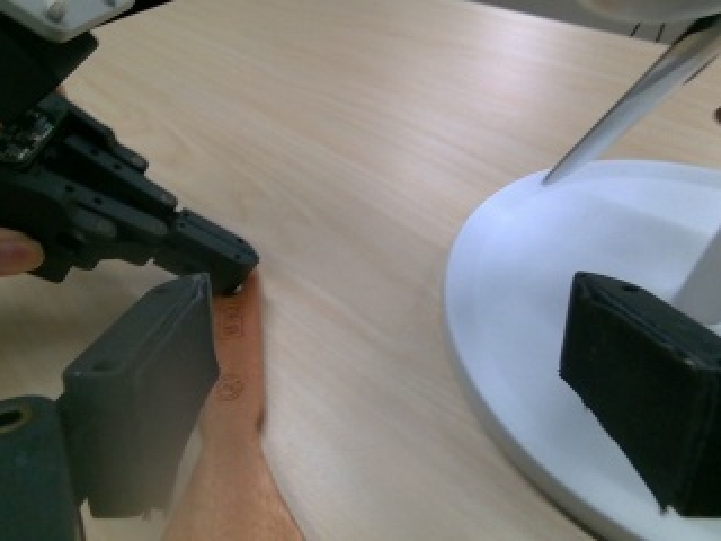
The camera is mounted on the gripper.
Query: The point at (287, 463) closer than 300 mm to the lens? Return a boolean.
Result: True
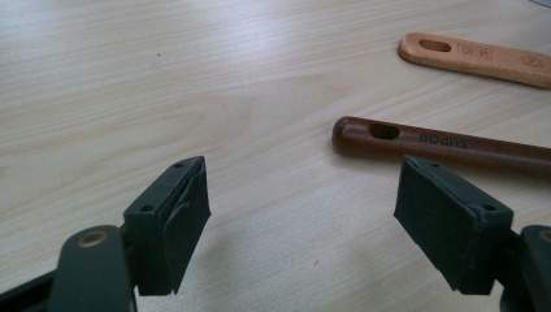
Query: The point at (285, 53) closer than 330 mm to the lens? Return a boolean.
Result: True
